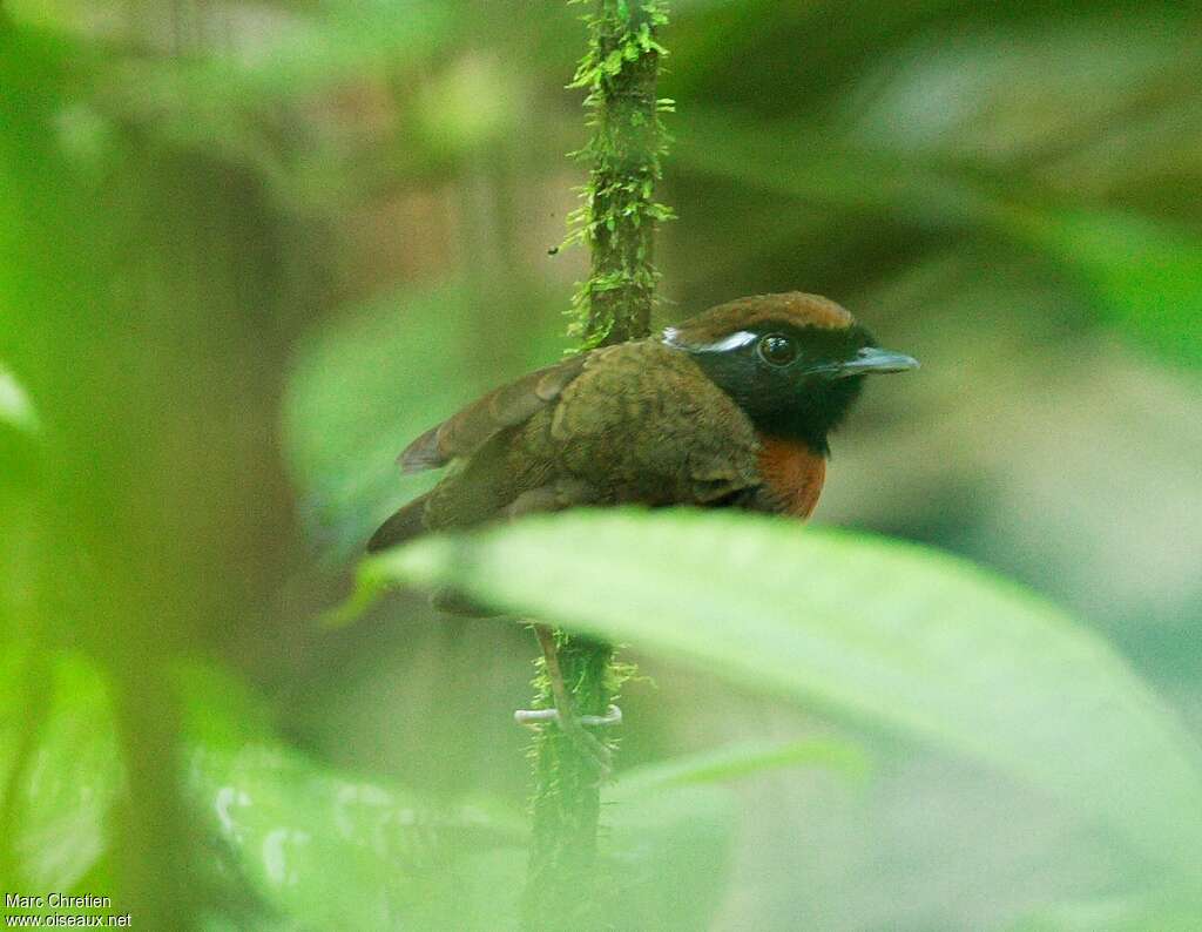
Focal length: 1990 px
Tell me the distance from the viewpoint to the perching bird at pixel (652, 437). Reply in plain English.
That's 415 mm.
